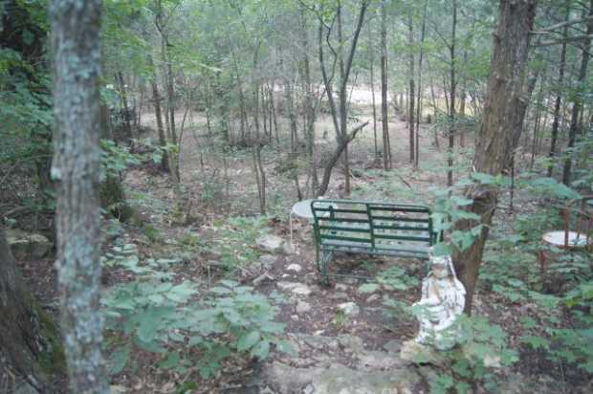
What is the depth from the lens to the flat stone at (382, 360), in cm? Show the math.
Edge pixels: (358, 360), (401, 360)
Physical span parallel to the image plane ≈ 34.8 cm
Apparent span = 401 − 358 = 43 px
Focal length ≈ 430 px
Depth = focal length × physical span / apparent span = 430 × 34.8 / 43 = 348.0 cm
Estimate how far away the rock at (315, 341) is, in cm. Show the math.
Edge pixels: (295, 339), (338, 344)
Physical span parallel to the image plane ≈ 37.8 cm
Apparent span = √((338 − 295)² + (344 − 339)²) = 43 px
Depth = focal length × physical span / apparent span = 430 × 37.8 / 43 = 378.0 cm
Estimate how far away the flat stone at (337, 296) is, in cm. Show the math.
Edge pixels: (327, 296), (348, 295)
Physical span parallel to the image plane ≈ 23.8 cm
Apparent span = √((348 − 327)² + (296 − 295)²) = 21 px
Depth = focal length × physical span / apparent span = 430 × 23.8 / 21 = 487.3 cm
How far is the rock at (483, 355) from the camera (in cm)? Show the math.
Edge pixels: (461, 347), (501, 361)
Physical span parallel to the image plane ≈ 32.1 cm
Apparent span = √((501 − 461)² + (361 − 347)²) = 42 px
Depth = focal length × physical span / apparent span = 430 × 32.1 / 42 = 328.6 cm
